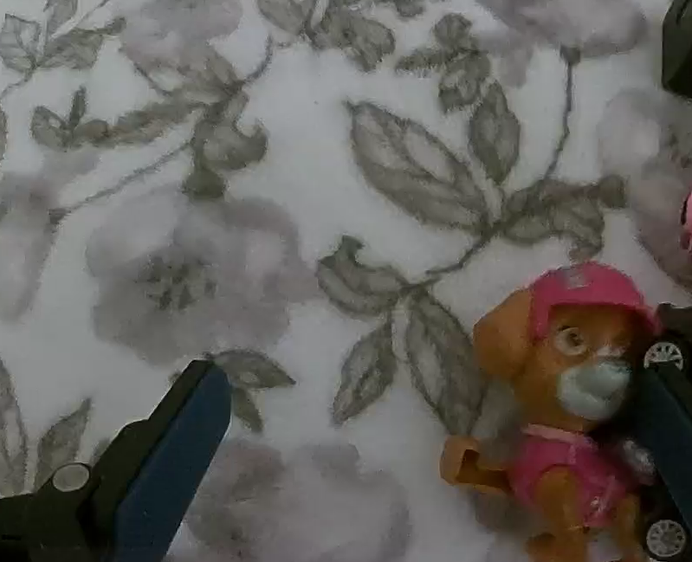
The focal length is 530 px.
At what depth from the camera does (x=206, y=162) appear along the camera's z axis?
170 mm

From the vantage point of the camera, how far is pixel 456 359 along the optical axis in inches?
5.62

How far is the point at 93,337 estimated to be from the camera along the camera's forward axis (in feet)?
0.519

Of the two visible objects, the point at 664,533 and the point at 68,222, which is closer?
the point at 664,533

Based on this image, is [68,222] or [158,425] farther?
[68,222]

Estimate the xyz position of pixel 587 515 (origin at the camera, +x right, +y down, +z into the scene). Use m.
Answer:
(0.052, 0.055, 0.103)

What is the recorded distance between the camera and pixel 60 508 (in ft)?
0.227

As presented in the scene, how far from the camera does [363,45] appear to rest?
17.6 centimetres

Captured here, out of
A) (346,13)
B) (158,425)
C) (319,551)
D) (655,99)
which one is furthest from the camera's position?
(346,13)

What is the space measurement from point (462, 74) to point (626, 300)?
100 mm

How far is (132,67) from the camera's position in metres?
0.190

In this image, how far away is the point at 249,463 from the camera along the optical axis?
14.2 cm

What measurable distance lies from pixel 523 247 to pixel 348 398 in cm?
6.6

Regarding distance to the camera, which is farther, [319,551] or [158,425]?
[319,551]

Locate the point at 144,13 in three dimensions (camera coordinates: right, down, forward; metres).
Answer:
(-0.092, -0.112, 0.199)

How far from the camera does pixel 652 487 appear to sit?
0.102m

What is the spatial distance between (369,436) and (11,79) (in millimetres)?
220

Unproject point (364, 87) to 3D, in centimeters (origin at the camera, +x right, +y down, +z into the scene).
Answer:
(0.5, -6.5, 17.1)

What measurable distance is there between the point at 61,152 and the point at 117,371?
90mm

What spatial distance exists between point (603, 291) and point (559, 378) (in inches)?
0.88

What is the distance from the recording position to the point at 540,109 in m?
0.161

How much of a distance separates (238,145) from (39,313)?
0.092 meters

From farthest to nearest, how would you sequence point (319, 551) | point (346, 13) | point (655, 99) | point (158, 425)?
point (346, 13) > point (655, 99) > point (319, 551) > point (158, 425)
